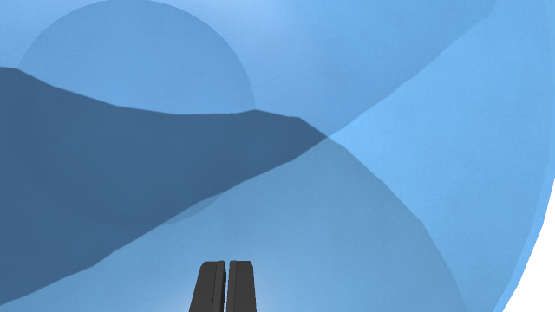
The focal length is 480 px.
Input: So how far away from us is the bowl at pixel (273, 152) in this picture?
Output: Around 16.3 cm.
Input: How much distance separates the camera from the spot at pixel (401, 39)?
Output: Around 12.9 cm.
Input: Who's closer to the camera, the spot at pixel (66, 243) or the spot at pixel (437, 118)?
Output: It looks like the spot at pixel (437, 118) is nearer.
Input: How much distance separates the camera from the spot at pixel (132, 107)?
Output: Its depth is about 14.9 cm.
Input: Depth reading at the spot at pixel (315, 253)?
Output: Roughly 16.0 cm from the viewpoint.
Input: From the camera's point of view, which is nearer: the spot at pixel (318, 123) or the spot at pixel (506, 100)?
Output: The spot at pixel (506, 100) is closer to the camera.
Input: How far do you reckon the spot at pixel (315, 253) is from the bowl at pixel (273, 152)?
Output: roughly 3.7 cm
